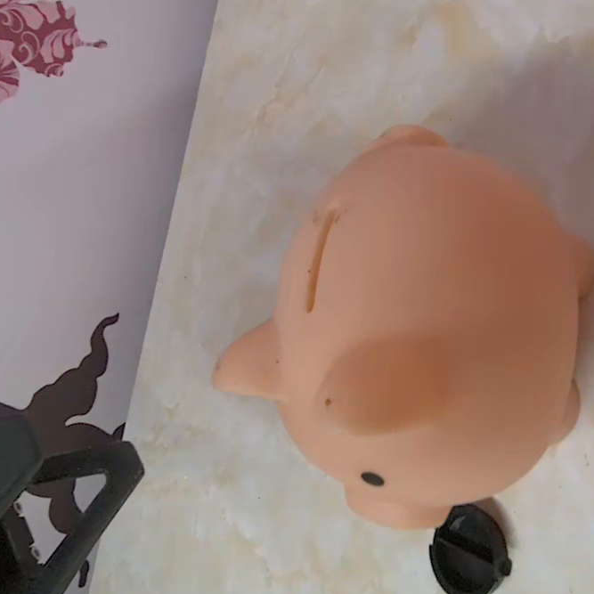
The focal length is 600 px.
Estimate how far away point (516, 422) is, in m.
0.169
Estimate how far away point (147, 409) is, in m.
0.515
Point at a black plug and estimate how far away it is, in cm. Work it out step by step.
Location: (470, 553)
Edge pixels: (439, 584), (499, 524)
Span in the image = √((499 - 439)² + (584 - 524)²) = 85 px
Real span ≈ 3.6 cm
Depth = focal length · real span / span in the image = 600 · 3.6 / 85 = 25.4 cm
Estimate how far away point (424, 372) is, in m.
0.154
